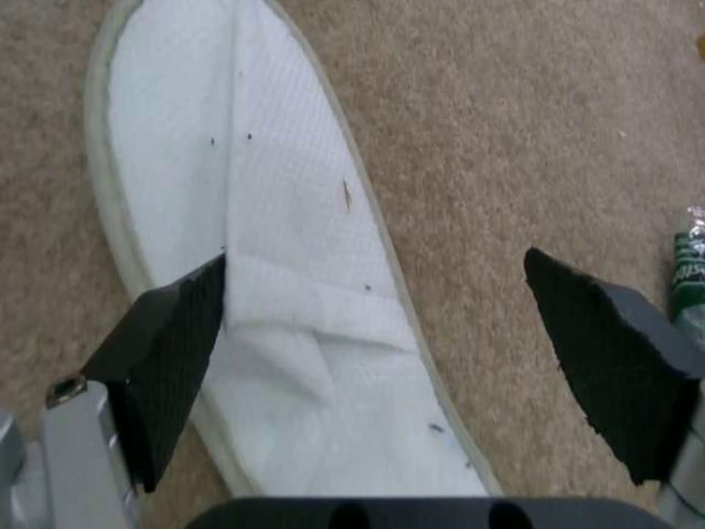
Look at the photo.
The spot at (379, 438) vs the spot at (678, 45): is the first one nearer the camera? Yes
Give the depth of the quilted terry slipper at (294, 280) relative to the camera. Roughly 139 mm
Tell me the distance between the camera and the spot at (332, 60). Roughly 202 mm
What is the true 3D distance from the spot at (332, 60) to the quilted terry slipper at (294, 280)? Roughly 113 mm
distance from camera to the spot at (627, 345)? Roughly 82 mm
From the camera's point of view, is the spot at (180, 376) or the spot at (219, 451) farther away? The spot at (219, 451)
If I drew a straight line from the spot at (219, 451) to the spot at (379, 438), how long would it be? Roughly 63 mm
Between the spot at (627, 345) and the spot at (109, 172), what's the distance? Roughly 168 mm
